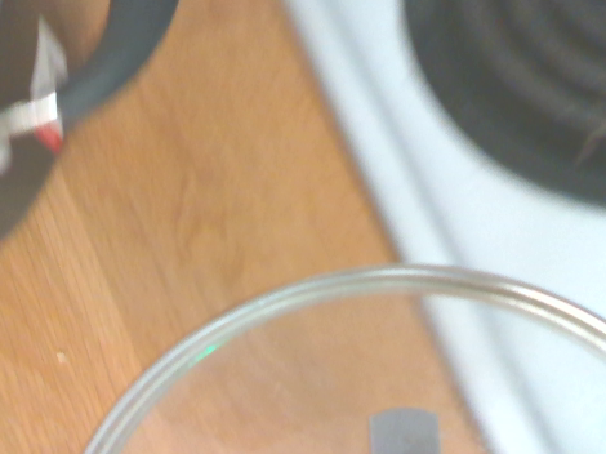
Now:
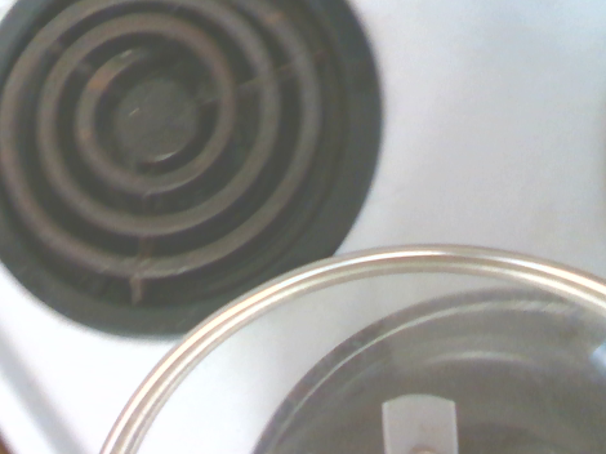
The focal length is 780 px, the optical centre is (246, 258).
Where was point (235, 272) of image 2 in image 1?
out of view
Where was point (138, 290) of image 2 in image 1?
[590, 149]
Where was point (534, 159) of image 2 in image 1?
out of view
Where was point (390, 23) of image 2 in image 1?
out of view
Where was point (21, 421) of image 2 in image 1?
[430, 255]
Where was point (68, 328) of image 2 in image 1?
[494, 174]
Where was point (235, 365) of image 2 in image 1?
out of view
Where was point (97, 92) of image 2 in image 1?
out of view
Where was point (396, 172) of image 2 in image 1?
out of view
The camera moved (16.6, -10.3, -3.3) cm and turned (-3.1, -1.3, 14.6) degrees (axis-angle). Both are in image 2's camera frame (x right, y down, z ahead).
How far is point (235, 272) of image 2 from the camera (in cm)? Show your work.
Match in image 1: out of view, so can't triangulate
Depth ≈ 32.5 cm
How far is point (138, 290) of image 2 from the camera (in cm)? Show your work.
Match in image 1: (590, 149)
Lens distortion: small
Corrected for the turn = (590, 149) rotated by (3.1, 1.3, -14.6) degrees = (570, 17)
Disparity in x = 570 - 138 = 432 px
Pixels from centre = 570 - 246 = 324 px
Depth = (focal length × move right - pixels from centre × move ahead) / disparity = (780 × 16.6 - 324 × (-3.3)) / 432 = (12948 - (-1069.2)) / 432 = 14017.2 / 432 = 32.4 cm
